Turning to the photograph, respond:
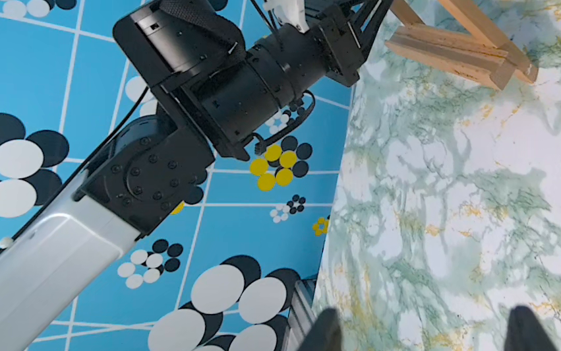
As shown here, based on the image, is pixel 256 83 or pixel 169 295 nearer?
pixel 256 83

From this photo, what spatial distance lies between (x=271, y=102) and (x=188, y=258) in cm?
43.3

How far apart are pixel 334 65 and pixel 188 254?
1.503ft

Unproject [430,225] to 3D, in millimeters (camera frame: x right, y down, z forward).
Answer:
(157, 51, 458)

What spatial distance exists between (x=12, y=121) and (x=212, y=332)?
410 mm

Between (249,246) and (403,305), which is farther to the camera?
(249,246)

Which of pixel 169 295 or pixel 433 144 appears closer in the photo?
pixel 433 144

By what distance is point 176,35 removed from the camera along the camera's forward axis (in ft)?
1.180

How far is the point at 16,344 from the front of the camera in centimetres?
40.5

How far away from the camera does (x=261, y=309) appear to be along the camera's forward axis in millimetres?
844

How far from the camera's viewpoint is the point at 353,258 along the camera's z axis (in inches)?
24.49

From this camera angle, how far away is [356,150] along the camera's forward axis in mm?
632

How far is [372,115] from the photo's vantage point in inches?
23.16

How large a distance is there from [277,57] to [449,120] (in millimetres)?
186

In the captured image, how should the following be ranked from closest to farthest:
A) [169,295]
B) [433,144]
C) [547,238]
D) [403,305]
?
1. [547,238]
2. [433,144]
3. [403,305]
4. [169,295]

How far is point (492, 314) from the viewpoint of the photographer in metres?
0.372

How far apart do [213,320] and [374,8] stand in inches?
22.47

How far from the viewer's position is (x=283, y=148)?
751 mm

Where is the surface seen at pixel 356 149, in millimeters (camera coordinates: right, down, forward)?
(109, -34, 633)

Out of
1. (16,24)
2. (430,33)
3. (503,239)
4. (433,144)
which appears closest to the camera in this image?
(503,239)

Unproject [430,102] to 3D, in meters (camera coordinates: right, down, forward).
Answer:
(0.164, -0.073, 0.466)

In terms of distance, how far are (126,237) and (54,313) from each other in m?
0.066

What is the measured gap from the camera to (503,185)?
0.361 metres
